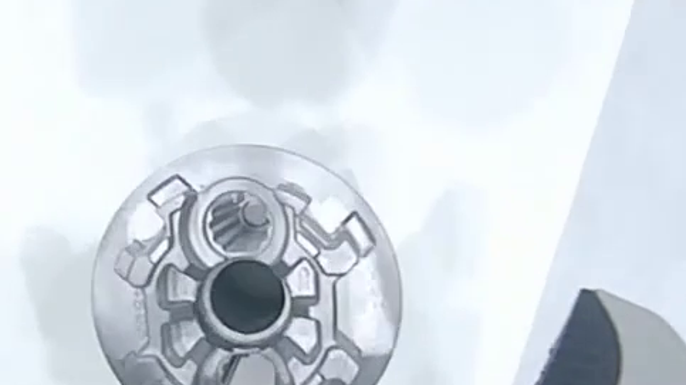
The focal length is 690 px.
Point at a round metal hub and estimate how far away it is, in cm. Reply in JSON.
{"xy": [249, 297], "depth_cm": 12.5}
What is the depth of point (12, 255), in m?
0.184
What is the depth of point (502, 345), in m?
0.175
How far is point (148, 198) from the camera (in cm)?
12.3
